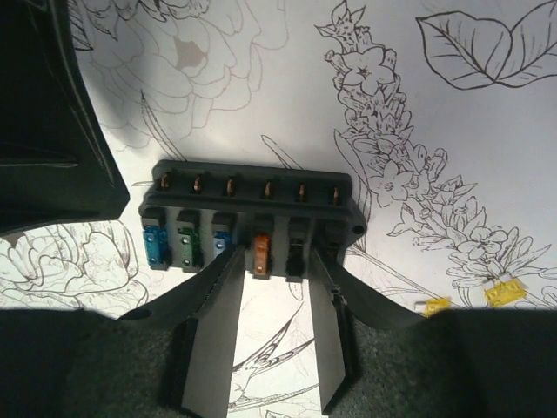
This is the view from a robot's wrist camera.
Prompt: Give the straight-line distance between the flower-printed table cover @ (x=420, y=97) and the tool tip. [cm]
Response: Around 9.1 cm to the flower-printed table cover @ (x=420, y=97).

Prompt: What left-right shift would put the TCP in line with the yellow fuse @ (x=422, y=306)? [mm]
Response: Approximately 89 mm right.

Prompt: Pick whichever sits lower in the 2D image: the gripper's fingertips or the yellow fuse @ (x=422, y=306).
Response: The yellow fuse @ (x=422, y=306) is lower in the 2D image.

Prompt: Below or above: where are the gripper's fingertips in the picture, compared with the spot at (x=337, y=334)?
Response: The gripper's fingertips appear above the spot at (x=337, y=334) in the picture.

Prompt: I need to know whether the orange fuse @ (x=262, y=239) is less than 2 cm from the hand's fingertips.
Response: Yes.

